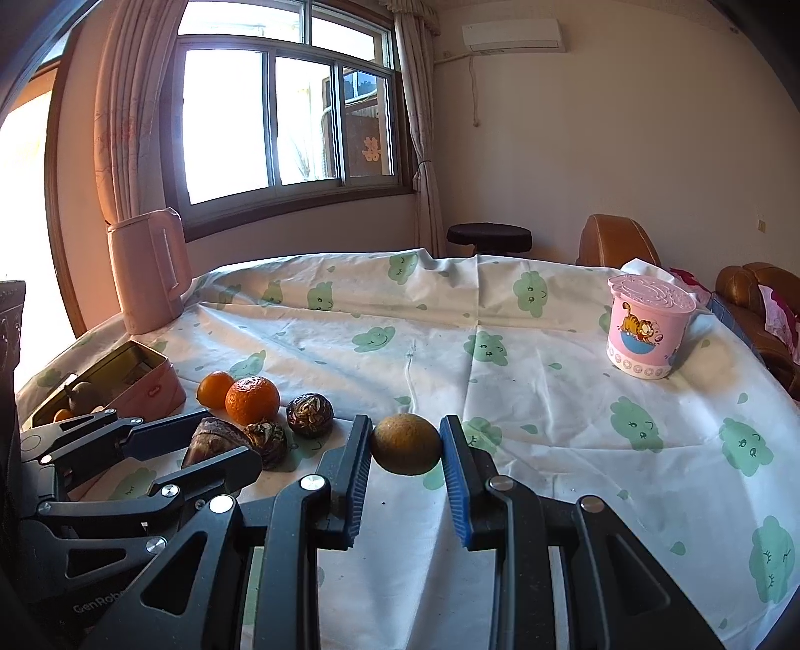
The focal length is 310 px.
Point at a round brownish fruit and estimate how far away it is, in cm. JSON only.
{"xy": [406, 443], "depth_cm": 10.4}
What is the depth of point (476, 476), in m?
0.081
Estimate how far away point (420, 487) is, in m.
0.174
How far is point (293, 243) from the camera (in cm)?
148.8
